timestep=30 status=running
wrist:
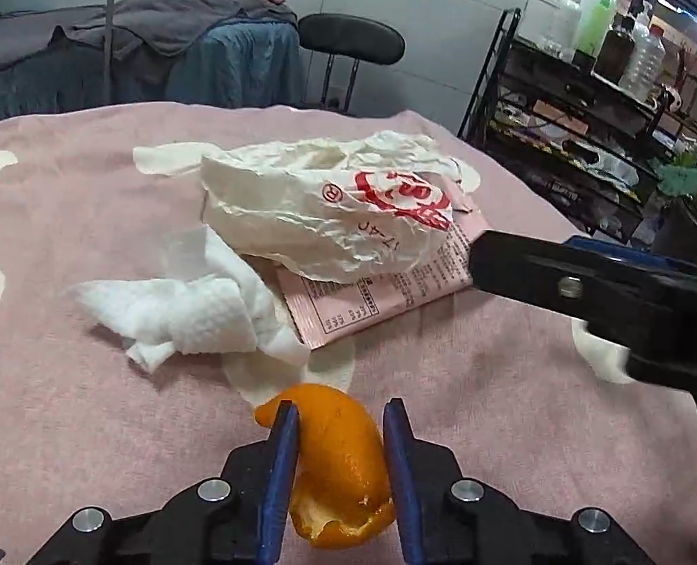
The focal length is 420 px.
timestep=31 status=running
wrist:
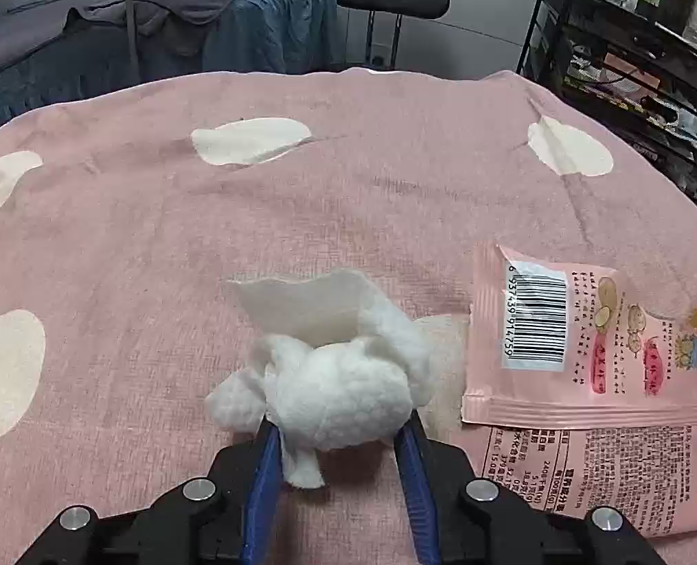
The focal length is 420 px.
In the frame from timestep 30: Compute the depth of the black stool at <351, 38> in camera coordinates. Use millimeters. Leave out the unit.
1074
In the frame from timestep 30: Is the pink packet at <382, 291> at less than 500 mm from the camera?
Yes.
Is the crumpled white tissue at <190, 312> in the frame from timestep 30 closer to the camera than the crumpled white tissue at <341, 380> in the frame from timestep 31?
No.
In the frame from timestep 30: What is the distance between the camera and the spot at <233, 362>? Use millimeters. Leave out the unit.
185
